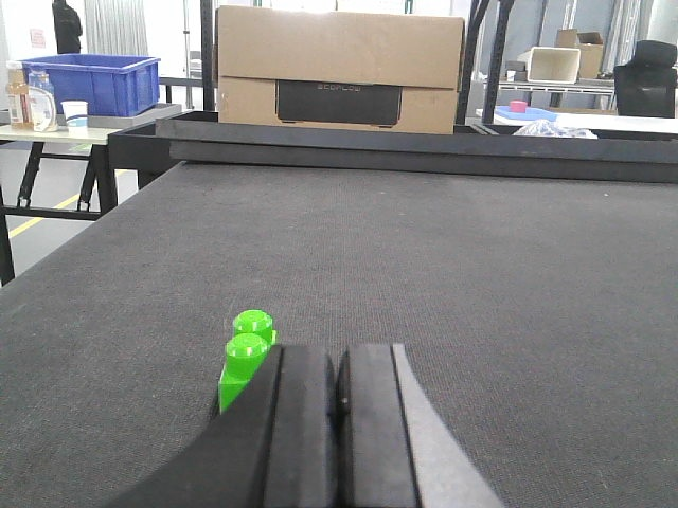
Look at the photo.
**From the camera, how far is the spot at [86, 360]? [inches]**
Around 15.5 inches.

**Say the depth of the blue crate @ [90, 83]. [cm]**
It's 147.0 centimeters away.

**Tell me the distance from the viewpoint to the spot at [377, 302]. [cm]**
Looks like 50.1 centimeters.

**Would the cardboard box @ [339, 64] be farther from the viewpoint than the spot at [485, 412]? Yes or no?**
yes

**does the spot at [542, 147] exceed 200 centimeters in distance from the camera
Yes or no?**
no

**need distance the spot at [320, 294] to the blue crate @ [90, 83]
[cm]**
Roughly 125.4 centimeters in a straight line.

